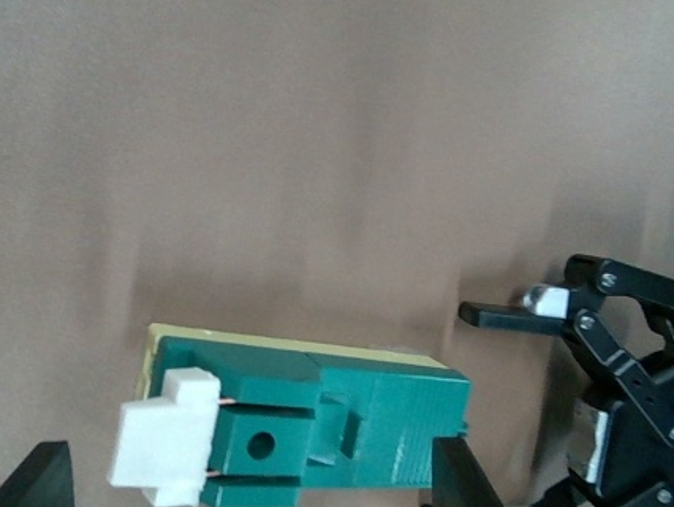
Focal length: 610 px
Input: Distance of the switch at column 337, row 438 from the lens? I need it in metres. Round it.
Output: 0.21
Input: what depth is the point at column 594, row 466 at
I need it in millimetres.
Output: 226
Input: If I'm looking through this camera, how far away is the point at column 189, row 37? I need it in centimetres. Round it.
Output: 20
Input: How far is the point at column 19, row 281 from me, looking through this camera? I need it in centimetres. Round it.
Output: 19
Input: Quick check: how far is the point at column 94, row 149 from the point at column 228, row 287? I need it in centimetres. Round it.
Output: 7
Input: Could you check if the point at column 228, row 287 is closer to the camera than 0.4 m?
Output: Yes
